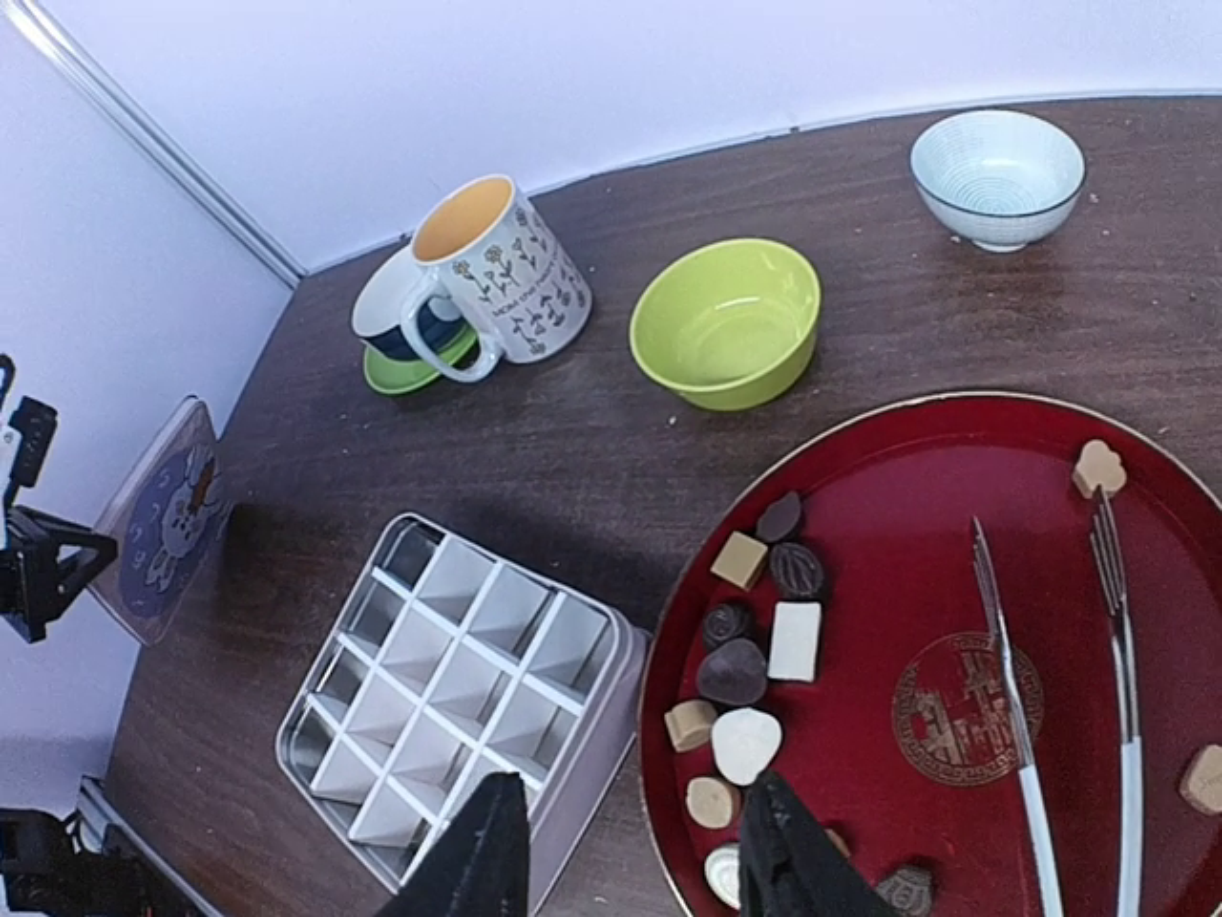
If this image were shown on a transparent display and viewed from its back, is the cup @ column 489, row 256 to the right or left of the chocolate @ column 732, row 677?
Answer:
Right.
If you need the longer item, which of the cup @ column 489, row 256 or the white block @ column 799, row 619 should you not choose?
Answer:
The white block.
Turned a quarter turn clockwise, would the chocolate @ column 732, row 677 sit above the cup @ column 489, row 256 in the picture?
Answer:
No.
If the white block @ column 799, row 619 were laid flat and centered on top of the cup @ column 489, row 256, would it overhang the edges?
Answer:
No.
Which way must the camera pan, left or right, for the red plate @ column 892, row 482 to arrive at the middle of the frame?
Answer:
Right.
